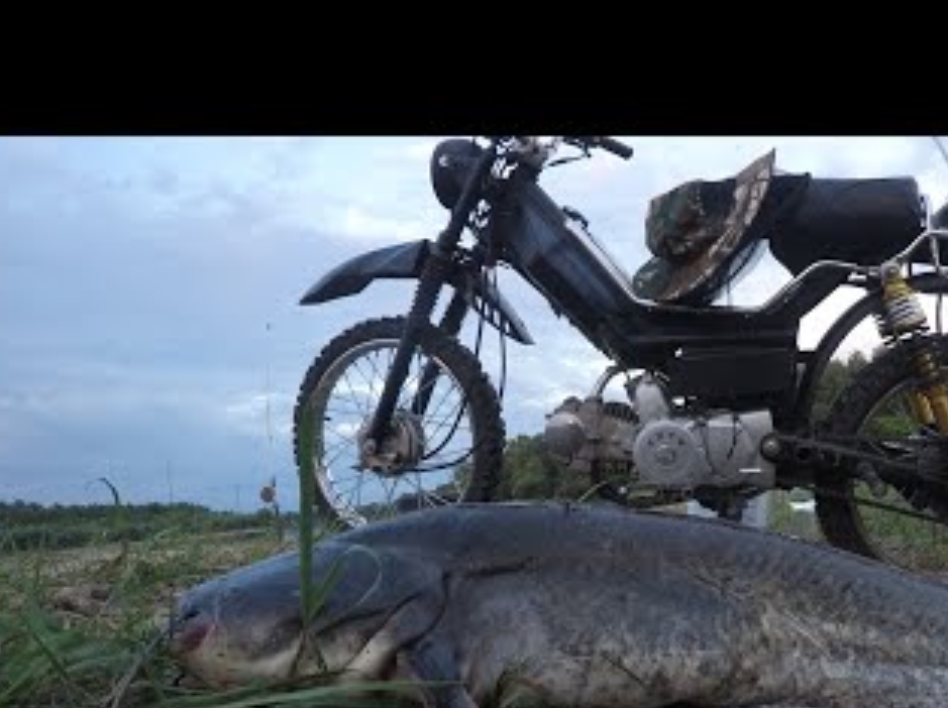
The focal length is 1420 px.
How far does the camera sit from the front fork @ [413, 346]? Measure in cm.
342.9

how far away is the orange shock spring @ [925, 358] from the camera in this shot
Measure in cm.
307.0

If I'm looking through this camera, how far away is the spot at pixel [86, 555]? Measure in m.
2.455

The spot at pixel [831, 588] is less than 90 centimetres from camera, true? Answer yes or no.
no

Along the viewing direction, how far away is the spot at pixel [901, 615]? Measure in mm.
1999

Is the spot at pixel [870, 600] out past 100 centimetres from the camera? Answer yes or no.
yes

